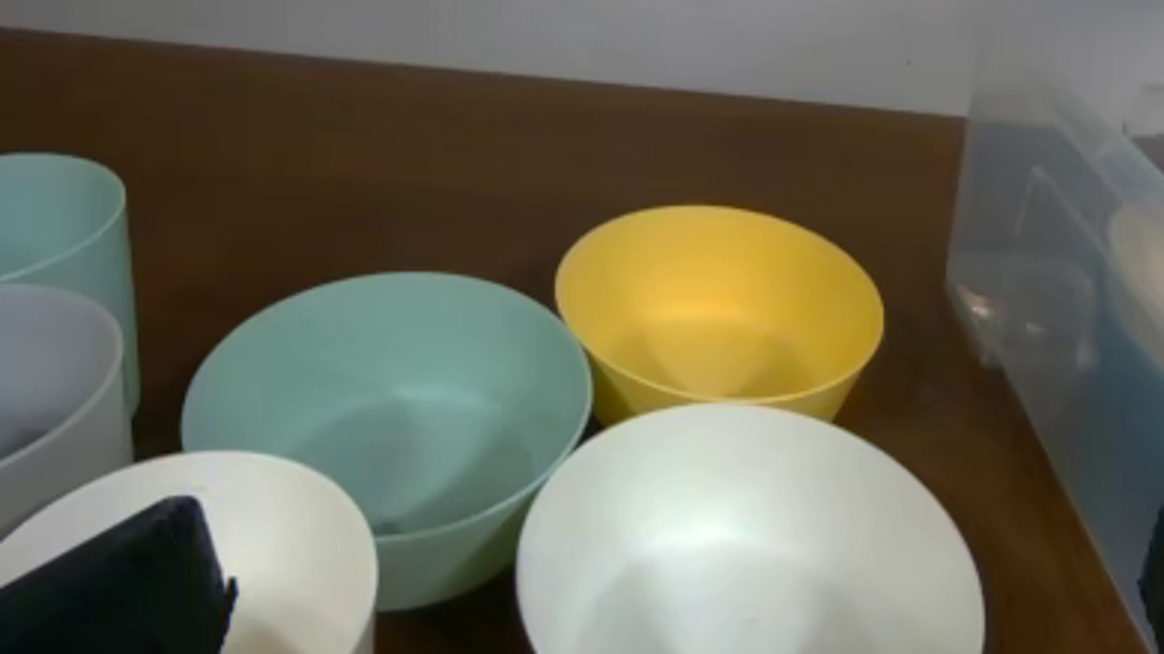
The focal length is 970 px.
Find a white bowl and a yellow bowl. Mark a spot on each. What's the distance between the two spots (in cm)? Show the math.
White bowl: at (756, 598), depth ≈ 28.7 cm
Yellow bowl: at (723, 309), depth ≈ 41.0 cm
Difference across the image ≈ 7.3 cm
Depth difference = 41.0 - 28.7 = 12.3 cm
Total distance = √(difference across the image² + depth difference²) = √(7.3² + 12.3²) = 14.3 cm
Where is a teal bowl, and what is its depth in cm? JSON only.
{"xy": [404, 380], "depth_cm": 34.8}
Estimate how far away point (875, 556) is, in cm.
27.9
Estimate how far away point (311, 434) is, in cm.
32.9
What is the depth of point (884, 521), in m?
0.277
